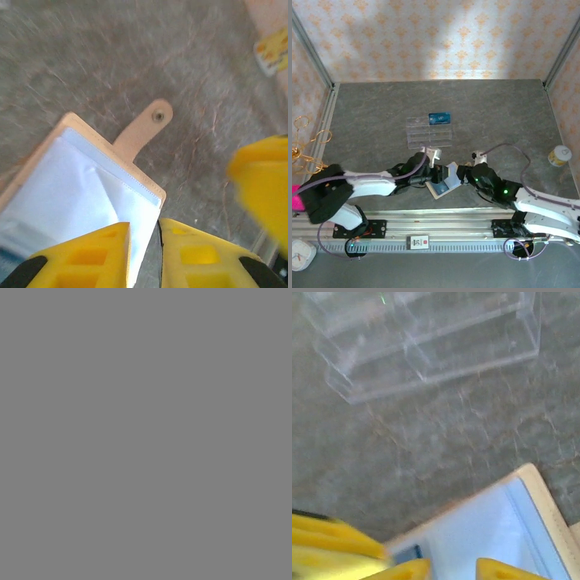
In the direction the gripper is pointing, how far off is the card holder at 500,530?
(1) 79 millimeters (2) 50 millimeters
1
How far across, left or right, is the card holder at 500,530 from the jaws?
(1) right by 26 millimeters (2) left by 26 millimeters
1
